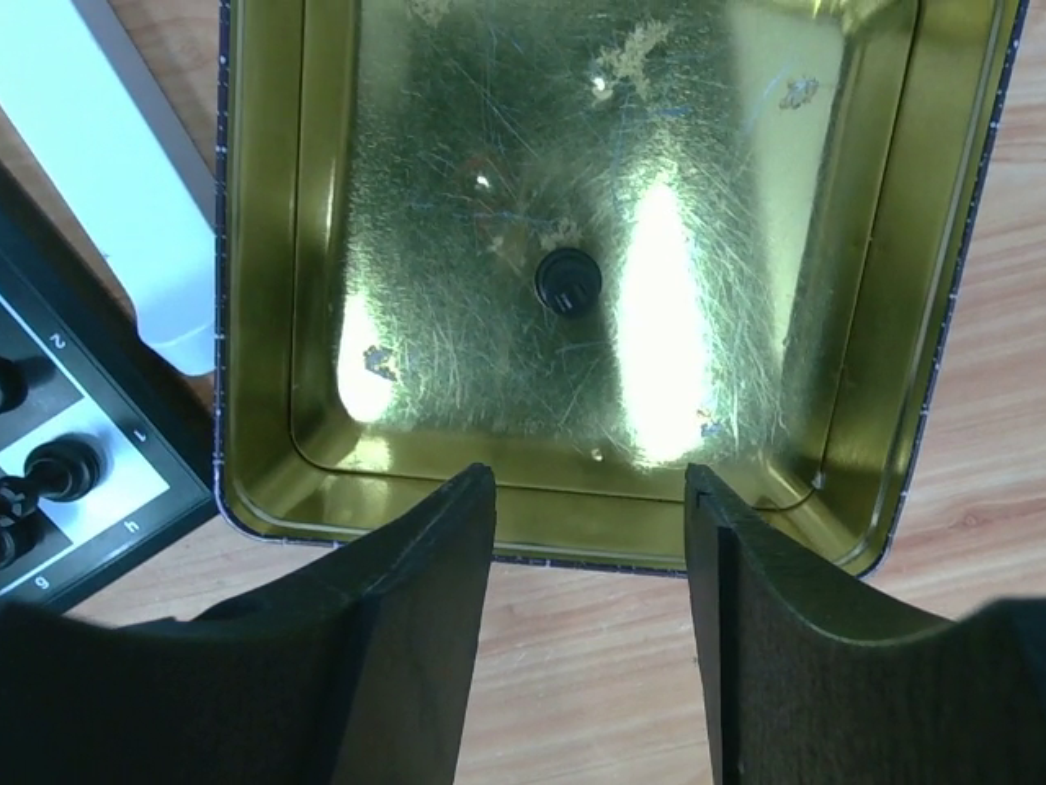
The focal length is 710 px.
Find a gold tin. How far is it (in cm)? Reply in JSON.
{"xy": [736, 143], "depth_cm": 21.0}
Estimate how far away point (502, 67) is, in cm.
19.7
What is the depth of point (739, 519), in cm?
10.9
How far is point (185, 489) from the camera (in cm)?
20.1
